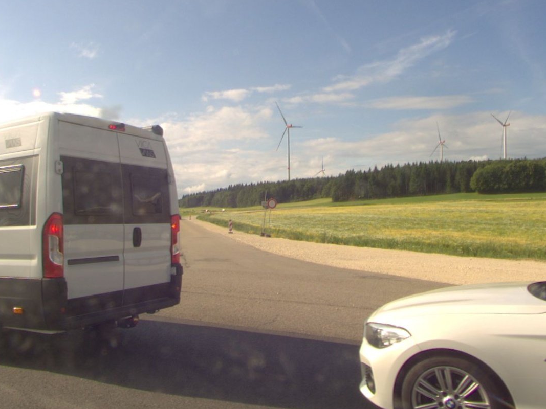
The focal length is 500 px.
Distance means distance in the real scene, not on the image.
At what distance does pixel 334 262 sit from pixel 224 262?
13.1ft

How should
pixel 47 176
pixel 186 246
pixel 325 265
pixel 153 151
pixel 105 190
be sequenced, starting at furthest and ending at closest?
1. pixel 325 265
2. pixel 105 190
3. pixel 186 246
4. pixel 153 151
5. pixel 47 176

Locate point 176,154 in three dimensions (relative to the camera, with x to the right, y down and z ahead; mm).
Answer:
(-1216, -602, 6242)

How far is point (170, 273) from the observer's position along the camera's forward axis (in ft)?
19.6

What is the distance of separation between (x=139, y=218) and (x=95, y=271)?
84 centimetres

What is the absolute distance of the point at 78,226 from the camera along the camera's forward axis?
474cm

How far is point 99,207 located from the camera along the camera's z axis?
6893mm

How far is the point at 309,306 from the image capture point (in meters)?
8.68

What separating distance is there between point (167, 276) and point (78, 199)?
5.18ft

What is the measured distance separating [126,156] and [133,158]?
110mm

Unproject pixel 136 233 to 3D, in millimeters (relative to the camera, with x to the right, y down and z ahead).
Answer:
(-1508, 305, 5446)

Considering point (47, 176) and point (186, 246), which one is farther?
point (186, 246)

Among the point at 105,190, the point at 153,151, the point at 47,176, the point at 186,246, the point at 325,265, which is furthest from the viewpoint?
the point at 325,265

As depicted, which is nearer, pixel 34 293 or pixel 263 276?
pixel 34 293

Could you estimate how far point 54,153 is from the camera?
4643 mm

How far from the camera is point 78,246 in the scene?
4726 mm

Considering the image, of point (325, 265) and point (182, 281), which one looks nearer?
point (182, 281)

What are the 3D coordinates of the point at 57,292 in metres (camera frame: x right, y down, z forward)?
(-2.00, 0.78, 4.49)

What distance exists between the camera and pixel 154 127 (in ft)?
20.5

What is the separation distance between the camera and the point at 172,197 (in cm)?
595

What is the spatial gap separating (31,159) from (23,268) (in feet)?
3.46

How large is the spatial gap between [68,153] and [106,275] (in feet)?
4.21

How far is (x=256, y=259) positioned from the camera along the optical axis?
61.0ft
